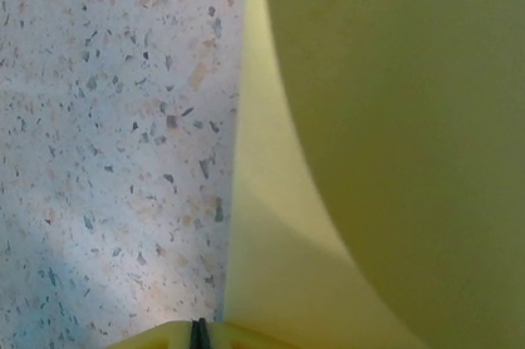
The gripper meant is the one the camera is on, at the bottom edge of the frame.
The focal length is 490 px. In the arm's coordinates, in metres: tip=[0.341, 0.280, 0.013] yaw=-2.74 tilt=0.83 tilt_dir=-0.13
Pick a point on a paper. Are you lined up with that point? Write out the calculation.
Paper: at (417, 108)
Going straight down, the gripper lands at: (219, 336)
Gap right in the image ≈ 0.039 m
Gap up in the image ≈ 0.044 m
Image right, in the arm's axes = (cos(yaw), sin(yaw)) = (cos(-2.74), sin(-2.74)) = (-0.920, -0.391)
Image up, in the arm's axes = (-sin(yaw), cos(yaw)) = (0.391, -0.920)
Move = gap right * image right + gap up * image up = 0.039 * (-0.920, -0.391) + 0.044 * (0.391, -0.920) = (-0.019, -0.056) m
New position = tip + move = (0.341, 0.280) + (-0.019, -0.056) = (0.322, 0.224) m
Length of the move = sqrt((-0.019)^2 + (-0.056)^2) = 0.059 m
Lined up (within 0.02 m)? 0.059 >= 0.02, so no
